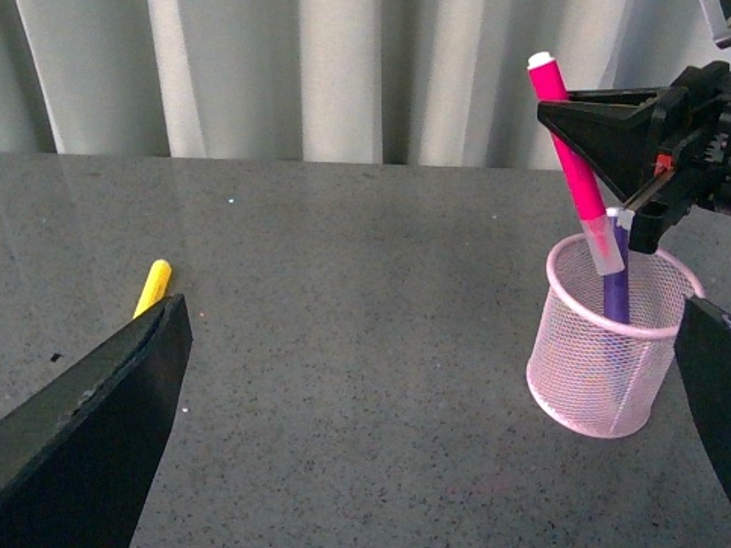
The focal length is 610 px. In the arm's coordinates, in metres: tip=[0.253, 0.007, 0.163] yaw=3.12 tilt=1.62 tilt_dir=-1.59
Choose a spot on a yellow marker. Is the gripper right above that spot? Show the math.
Yellow marker: pixel (158, 276)
Going straight down, the gripper lands: below the picture
Gap right in the picture ~ -0.168 m
Gap up in the picture ~ 0.304 m
Picture right, in the arm's axes = (cos(yaw), sin(yaw)) = (cos(3.12), sin(3.12)) = (-1.000, 0.022)
Picture up, in the arm's axes = (-sin(yaw), cos(yaw)) = (-0.022, -1.000)
Move = gap right * picture right + gap up * picture up = -0.168 * (-1.000, 0.022) + 0.304 * (-0.022, -1.000) = (0.161, -0.308) m
Goal = tip + move = (0.253, 0.007) + (0.161, -0.308) = (0.414, -0.301) m
Distance to move = sqrt(0.161**2 + (-0.308)**2) = 0.348 m
Lined up (within 0.02 m)? 0.348 >= 0.02, so no
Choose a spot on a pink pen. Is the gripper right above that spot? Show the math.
Pink pen: pixel (542, 67)
Going straight down, the gripper lands: below the picture
Gap right in the picture ~ 0.074 m
Gap up in the picture ~ 0.206 m
Picture right, in the arm's axes = (cos(yaw), sin(yaw)) = (cos(3.12), sin(3.12)) = (-1.000, 0.022)
Picture up, in the arm's axes = (-sin(yaw), cos(yaw)) = (-0.022, -1.000)
Move = gap right * picture right + gap up * picture up = 0.074 * (-1.000, 0.022) + 0.206 * (-0.022, -1.000) = (-0.079, -0.204) m
Goal = tip + move = (0.253, 0.007) + (-0.079, -0.204) = (0.174, -0.197) m
Distance to move = sqrt((-0.079)**2 + (-0.204)**2) = 0.219 m
Lined up (within 0.02 m)? 0.219 >= 0.02, so no
